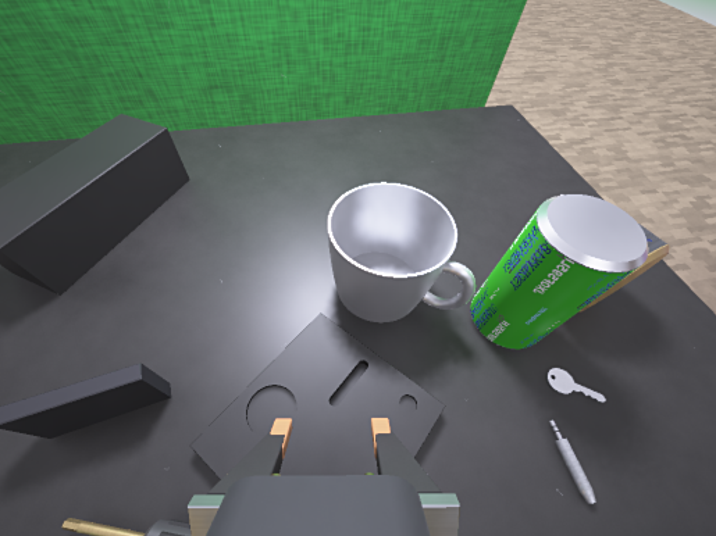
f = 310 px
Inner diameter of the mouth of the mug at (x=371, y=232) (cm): 10 cm
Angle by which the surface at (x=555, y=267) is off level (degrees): 90 degrees
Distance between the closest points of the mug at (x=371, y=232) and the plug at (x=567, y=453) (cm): 11 cm
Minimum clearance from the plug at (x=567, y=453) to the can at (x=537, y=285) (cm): 6 cm
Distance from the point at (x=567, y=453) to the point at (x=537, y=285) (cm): 13 cm
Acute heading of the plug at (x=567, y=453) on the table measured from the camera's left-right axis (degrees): 79 degrees
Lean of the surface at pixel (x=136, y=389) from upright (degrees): 0 degrees
